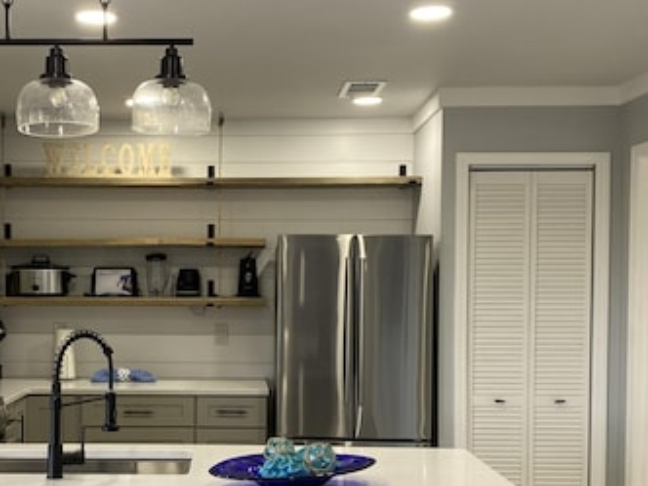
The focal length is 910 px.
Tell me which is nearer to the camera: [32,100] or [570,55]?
[32,100]

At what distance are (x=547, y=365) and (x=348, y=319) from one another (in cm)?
105

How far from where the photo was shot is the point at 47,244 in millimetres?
5090

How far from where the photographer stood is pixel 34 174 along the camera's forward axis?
17.2 ft

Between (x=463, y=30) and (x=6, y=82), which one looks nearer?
(x=463, y=30)

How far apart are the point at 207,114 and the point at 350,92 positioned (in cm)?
237

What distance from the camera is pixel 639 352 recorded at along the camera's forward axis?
463cm

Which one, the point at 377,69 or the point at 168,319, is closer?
the point at 377,69

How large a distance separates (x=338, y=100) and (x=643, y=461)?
237cm

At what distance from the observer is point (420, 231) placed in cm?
527

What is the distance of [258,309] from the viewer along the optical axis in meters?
5.43

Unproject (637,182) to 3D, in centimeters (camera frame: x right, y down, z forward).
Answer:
(149, -28, 466)

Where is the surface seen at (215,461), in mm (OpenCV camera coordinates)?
(-338, 685, 2804)

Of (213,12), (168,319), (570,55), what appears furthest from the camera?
(168,319)

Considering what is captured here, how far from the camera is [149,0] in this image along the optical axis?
3203mm

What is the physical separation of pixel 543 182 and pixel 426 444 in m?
1.45

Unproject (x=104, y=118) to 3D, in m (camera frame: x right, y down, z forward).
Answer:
(-1.28, -0.73, 5.28)

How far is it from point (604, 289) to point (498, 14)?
1.85 m

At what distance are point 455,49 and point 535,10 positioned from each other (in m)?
0.56

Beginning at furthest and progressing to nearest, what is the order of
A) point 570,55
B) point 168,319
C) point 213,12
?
point 168,319 > point 570,55 > point 213,12

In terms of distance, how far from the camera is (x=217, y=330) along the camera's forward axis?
5403 millimetres

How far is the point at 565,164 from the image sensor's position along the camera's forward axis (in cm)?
483

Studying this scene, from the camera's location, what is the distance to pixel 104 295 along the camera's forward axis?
5.17 meters
